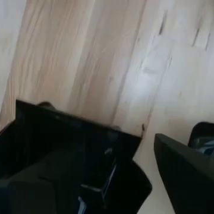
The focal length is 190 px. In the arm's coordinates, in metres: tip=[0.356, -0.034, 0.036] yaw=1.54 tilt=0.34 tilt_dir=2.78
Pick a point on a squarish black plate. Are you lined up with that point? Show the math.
Squarish black plate: pixel (44, 132)
Spot straight below the gripper: (118, 138)
Gap right in the image: about -0.041 m
Gap up in the image: about 0.005 m
Image right, in the arm's axes = (cos(yaw), sin(yaw)) = (cos(1.54), sin(1.54)) = (0.031, 1.000)
Image up, in the arm's axes = (-sin(yaw), cos(yaw)) = (-1.000, 0.031)
Move = gap right * image right + gap up * image up = -0.041 * (0.031, 1.000) + 0.005 * (-1.000, 0.031) = (-0.006, -0.041) m
Target = tip + move = (0.356, -0.034) + (-0.006, -0.041) = (0.350, -0.075) m
Distance to move = sqrt((-0.006)^2 + (-0.041)^2) = 0.041 m
Lined up (within 0.02 m)? 0.041 >= 0.02, so no
